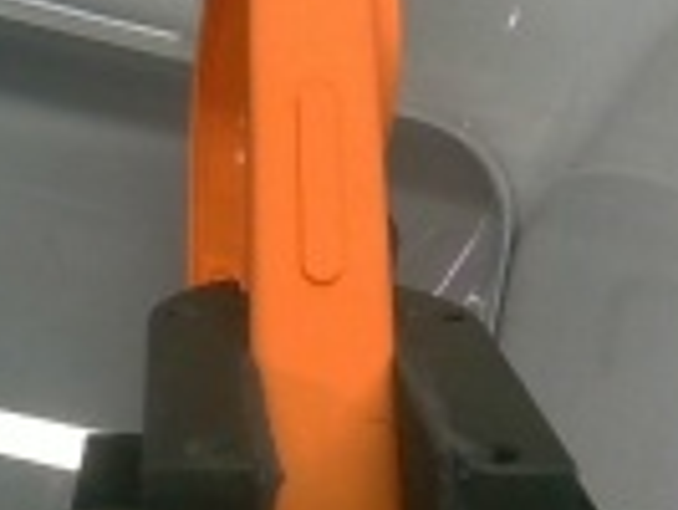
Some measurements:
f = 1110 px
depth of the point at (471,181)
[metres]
That's 0.199 m.
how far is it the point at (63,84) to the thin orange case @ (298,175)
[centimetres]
Around 12.0 cm, point to point.
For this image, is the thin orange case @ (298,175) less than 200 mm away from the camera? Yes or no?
Yes.
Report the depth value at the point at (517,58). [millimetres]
Estimated at 210 mm.
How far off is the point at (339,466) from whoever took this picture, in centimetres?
Somewhere near 8.0 cm.
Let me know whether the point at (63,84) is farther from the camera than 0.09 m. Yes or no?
Yes.
